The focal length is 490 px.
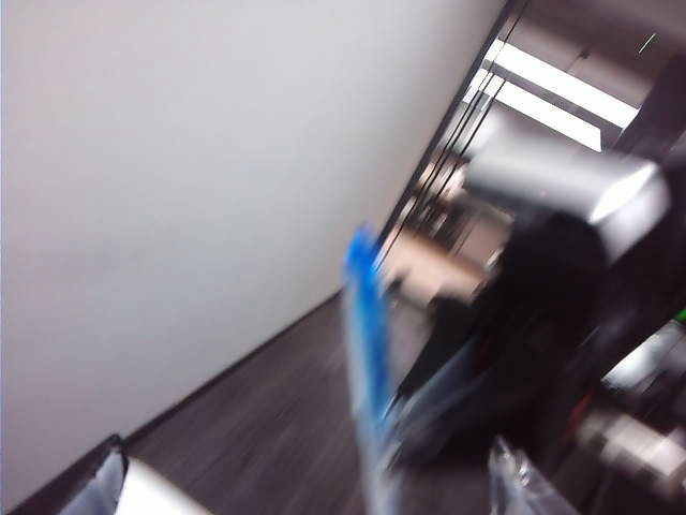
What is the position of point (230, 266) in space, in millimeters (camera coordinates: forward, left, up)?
(1062, 265, -17)

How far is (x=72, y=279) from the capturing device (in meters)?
0.692

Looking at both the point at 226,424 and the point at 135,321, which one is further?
the point at 226,424

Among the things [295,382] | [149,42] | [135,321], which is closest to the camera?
[149,42]

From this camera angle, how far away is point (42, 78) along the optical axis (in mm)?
506

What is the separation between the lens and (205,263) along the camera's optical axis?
3.173ft

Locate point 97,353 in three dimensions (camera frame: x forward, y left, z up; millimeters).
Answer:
(834, 434, -161)

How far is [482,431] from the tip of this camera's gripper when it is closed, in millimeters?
117

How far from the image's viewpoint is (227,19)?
681mm

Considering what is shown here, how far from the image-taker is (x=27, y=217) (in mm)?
578

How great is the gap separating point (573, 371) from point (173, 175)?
27.15 inches

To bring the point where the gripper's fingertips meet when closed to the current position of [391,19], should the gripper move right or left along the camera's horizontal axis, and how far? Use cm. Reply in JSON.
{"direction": "right", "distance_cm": 9.6}

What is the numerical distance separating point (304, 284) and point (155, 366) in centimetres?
56.9

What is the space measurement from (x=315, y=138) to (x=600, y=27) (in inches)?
102.04

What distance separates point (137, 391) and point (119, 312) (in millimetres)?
269

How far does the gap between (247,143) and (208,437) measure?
0.994 metres

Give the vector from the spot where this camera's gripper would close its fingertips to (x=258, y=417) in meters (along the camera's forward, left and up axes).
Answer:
(1.554, 0.306, -0.500)

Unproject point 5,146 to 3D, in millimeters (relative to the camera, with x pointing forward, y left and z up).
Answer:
(512, 363, 118)

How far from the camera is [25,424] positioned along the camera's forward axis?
0.769m

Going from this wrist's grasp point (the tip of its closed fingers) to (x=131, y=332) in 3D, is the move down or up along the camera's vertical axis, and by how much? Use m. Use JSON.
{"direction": "down", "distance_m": 0.095}

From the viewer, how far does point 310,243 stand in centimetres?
136.2

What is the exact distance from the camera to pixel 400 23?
1.116m

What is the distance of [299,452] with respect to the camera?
1611 mm

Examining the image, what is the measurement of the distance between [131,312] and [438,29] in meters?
1.046

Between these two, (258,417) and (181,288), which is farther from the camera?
(258,417)

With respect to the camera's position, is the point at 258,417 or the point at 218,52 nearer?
the point at 218,52

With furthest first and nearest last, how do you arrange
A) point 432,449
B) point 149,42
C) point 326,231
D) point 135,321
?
point 326,231 → point 135,321 → point 149,42 → point 432,449
